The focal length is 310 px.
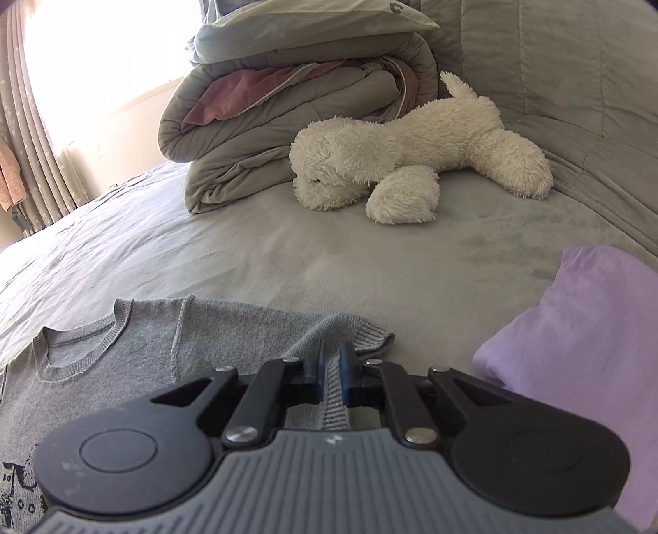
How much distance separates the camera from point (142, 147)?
6.176 ft

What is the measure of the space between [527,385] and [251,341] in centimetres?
19.2

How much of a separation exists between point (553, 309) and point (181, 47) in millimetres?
2655

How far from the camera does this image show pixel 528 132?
328mm

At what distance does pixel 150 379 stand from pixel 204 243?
21.5cm

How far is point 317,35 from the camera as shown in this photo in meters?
0.36

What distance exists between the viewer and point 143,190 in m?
0.83

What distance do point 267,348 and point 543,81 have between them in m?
0.48

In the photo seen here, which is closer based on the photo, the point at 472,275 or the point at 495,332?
the point at 495,332

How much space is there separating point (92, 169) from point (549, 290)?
2.75 m

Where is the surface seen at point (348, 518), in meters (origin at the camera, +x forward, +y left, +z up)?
(0.036, -0.003, -0.038)

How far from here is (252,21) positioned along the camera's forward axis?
0.28 metres

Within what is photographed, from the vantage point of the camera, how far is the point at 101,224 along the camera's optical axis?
0.66 m

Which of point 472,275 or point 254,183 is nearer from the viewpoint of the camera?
point 472,275

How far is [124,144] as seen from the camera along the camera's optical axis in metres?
1.81

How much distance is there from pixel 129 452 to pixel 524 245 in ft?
0.96

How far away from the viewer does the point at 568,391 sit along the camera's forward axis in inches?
4.49

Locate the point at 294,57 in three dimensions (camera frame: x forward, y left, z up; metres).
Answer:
(0.416, 0.062, 0.359)

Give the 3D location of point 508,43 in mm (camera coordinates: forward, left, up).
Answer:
(310, -272, 354)

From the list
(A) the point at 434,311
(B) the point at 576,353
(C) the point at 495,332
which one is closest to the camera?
(B) the point at 576,353

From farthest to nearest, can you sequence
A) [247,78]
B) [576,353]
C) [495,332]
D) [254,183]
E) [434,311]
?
[254,183]
[247,78]
[434,311]
[495,332]
[576,353]

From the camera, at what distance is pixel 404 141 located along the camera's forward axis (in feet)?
1.07

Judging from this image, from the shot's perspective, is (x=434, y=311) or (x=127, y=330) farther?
(x=127, y=330)
